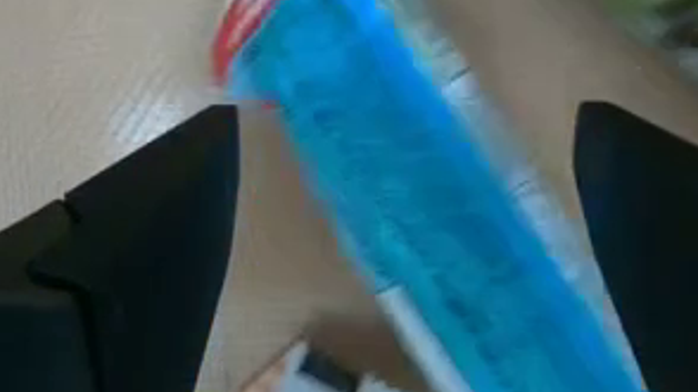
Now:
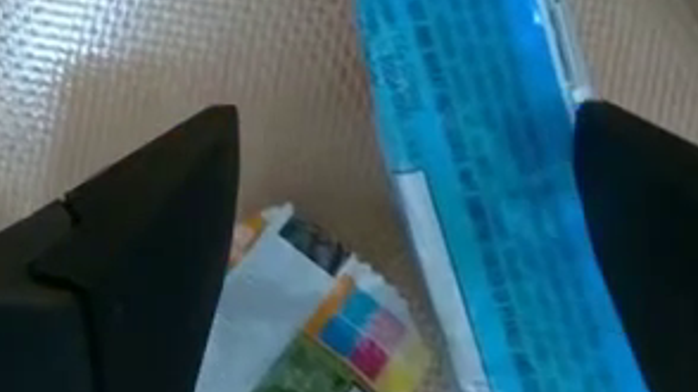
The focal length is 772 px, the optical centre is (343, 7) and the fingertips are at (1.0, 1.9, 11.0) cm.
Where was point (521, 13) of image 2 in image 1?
[434, 123]
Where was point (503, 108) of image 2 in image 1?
[449, 212]
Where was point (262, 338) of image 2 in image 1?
out of view
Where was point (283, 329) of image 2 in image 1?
out of view
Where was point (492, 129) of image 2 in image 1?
[448, 232]
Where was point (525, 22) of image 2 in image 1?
[442, 130]
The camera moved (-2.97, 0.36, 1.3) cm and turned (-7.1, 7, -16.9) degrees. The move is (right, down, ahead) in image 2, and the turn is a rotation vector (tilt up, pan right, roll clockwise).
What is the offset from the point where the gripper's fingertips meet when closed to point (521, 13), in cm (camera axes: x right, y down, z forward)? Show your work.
In image 1: (434, 123)
Lens distortion: small
Corrected for the turn = (434, 123) rotated by (7.1, -7, 16.9) degrees = (317, 35)
Disparity in x = 317 − 521 = -204 px
Pixels from centre = 317 − 343 = -26 px
Depth = (focal length × move right − pixels from centre × move ahead) ÷ disparity = (772 × (-2.97) − (-26) × 1.3) ÷ (-204) = (-2292.84 − (-33.8)) ÷ (-204) = -2259.04 ÷ (-204) = 11.1 cm
Right of the camera = (x − centre x) × depth ÷ focal length = (521 − 343) × 11.1 ÷ 772 = 2.6 cm
Down from the camera = (y − centre y) × depth ÷ focal length = (13 − 7) × 11.1 ÷ 772 = 0.1 cm
From the fingertips = (right, down, depth) − fingertips = (2.6, 0.1, 11.1) − (1.0, 1.9, 11.0) = (1.6, -1.8, 0.1) cm
Would the fingertips close on that exact spot? maybe
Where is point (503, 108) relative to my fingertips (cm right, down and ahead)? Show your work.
In image 1: (449, 212)
Lens distortion: small
Corrected for the turn = (449, 212) rotated by (7.1, -7, 16.9) degrees = (305, 120)
Disparity in x = 305 − 503 = -198 px
Pixels from centre = 305 − 343 = -38 px
Depth = (focal length × move right − pixels from centre × move ahead) ÷ disparity = (772 × (-2.97) − (-38) × 1.3) ÷ (-198) = (-2292.84 − (-49.4)) ÷ (-198) = -2243.44 ÷ (-198) = 11.3 cm
Right of the camera = (x − centre x) × depth ÷ focal length = (503 − 343) × 11.3 ÷ 772 = 2.3 cm
Down from the camera = (y − centre y) × depth ÷ focal length = (108 − 7) × 11.3 ÷ 772 = 1.5 cm
From the fingertips = (right, down, depth) − fingertips = (2.3, 1.5, 11.3) − (1.0, 1.9, 11.0) = (1.3, -0.4, 0.3) cm
Would the fingertips close on that exact spot? yes
